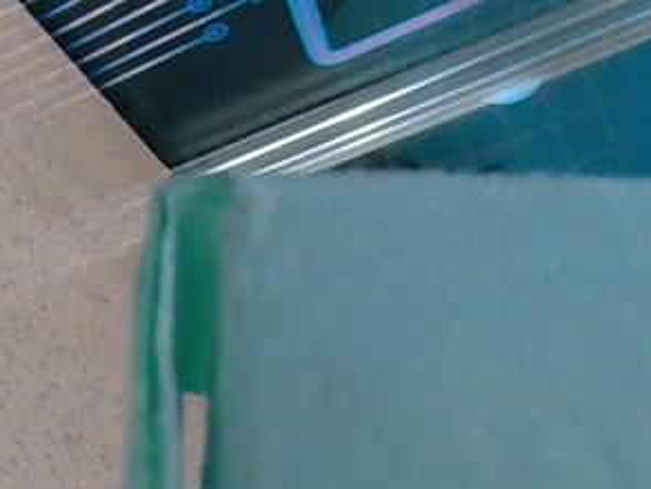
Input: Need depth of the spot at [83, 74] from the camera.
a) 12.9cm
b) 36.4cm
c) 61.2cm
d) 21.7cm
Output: c)
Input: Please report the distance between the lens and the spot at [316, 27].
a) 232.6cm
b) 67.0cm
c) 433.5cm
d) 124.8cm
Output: b)
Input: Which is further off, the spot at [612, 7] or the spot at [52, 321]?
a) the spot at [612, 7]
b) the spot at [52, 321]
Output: a)
